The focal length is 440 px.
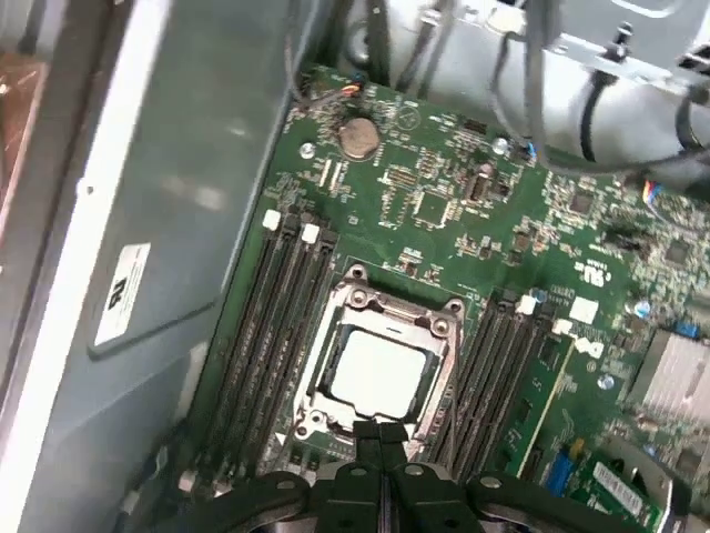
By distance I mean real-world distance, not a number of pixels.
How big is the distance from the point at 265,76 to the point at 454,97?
110 mm

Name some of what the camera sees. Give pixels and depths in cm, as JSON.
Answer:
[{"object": "motherboard", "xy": [445, 210], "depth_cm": 23.6}, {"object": "socket", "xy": [383, 372], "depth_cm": 23.6}]

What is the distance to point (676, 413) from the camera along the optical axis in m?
0.234

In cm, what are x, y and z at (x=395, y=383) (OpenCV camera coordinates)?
(2.2, 6.0, 23.7)

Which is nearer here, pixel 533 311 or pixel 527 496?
pixel 527 496

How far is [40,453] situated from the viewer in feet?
0.316

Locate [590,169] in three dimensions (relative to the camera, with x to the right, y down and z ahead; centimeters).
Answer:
(12.2, -5.3, 22.5)

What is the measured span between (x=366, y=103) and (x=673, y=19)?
0.133 m

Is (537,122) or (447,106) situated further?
(447,106)

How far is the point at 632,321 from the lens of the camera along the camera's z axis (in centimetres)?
23.7

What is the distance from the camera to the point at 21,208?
0.292 ft

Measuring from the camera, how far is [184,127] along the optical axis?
13.3 cm

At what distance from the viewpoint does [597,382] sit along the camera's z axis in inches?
9.57

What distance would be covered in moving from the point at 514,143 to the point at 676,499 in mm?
176

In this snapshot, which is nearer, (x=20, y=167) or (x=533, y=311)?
(x=20, y=167)

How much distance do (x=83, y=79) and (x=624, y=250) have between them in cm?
25.1

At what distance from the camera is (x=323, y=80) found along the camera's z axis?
23.1 cm

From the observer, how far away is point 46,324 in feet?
0.300
